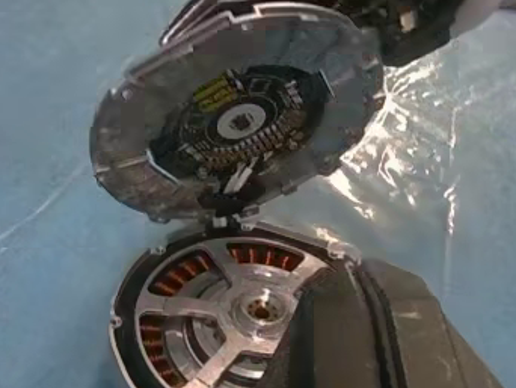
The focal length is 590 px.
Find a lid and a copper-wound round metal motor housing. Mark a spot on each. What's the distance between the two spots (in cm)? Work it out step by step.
Lid: at (251, 106), depth ≈ 17.3 cm
Copper-wound round metal motor housing: at (204, 307), depth ≈ 18.4 cm
Offset across the image ≈ 6.2 cm
Depth offset = 18.4 − 17.3 = 1.1 cm
Distance = √(offset across the image² + depth offset²) = √(6.2² + 1.1²) = 6.3 cm
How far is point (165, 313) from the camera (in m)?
0.18
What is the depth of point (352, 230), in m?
0.27
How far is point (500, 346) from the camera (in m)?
0.24
